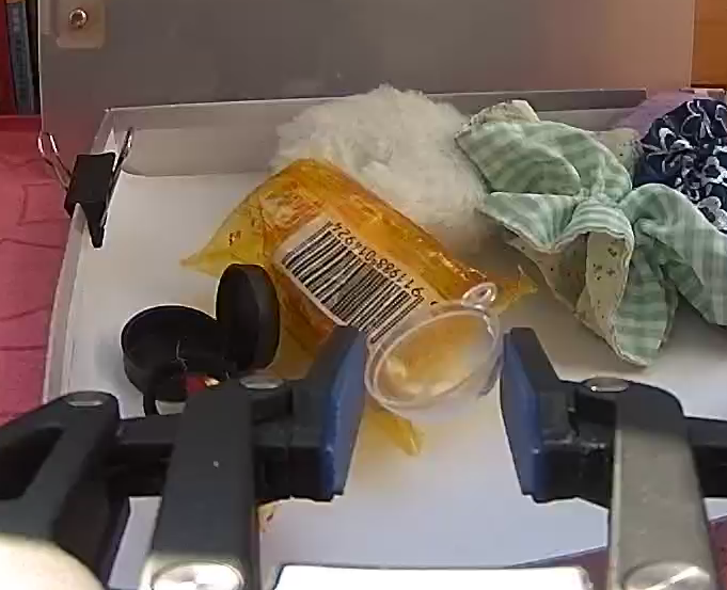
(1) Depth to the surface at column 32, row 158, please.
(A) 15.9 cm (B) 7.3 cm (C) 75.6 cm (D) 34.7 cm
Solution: D
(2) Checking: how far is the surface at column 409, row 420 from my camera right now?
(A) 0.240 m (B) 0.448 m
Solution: A
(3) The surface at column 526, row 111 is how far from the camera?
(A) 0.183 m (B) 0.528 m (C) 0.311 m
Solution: C
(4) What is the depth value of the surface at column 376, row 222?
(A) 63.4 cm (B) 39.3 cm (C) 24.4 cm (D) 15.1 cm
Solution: C
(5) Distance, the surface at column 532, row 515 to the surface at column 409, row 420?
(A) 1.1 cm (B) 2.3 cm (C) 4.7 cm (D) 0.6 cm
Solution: C
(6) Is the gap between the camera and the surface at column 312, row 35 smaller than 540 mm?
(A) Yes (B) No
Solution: A
